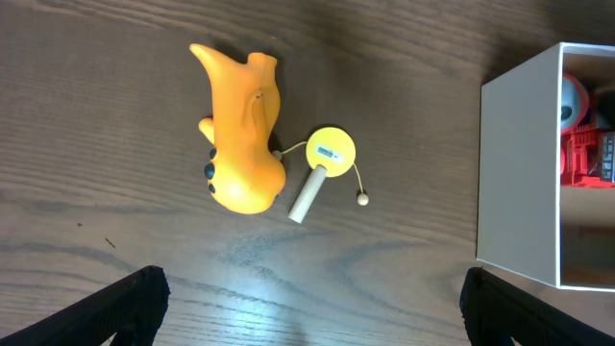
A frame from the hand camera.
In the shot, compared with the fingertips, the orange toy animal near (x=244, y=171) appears higher.
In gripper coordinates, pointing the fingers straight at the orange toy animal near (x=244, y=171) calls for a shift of 5.2 centimeters to the left and 3.7 centimeters down.
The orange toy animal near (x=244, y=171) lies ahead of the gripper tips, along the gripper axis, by 15.6 centimeters.
